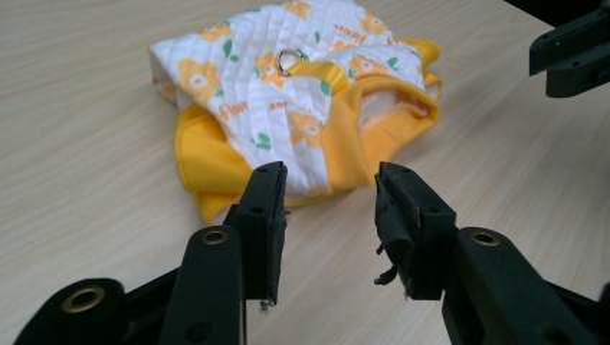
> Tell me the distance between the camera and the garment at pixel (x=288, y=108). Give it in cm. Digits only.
19.2
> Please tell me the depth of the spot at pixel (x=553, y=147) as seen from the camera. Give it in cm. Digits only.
27.1
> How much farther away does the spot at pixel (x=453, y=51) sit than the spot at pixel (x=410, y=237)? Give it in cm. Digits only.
26.0
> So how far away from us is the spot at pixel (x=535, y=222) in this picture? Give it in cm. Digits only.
21.8
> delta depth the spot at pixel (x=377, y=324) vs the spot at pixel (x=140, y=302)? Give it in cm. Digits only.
9.7
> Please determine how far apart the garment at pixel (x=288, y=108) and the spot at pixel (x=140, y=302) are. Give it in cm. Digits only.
14.7
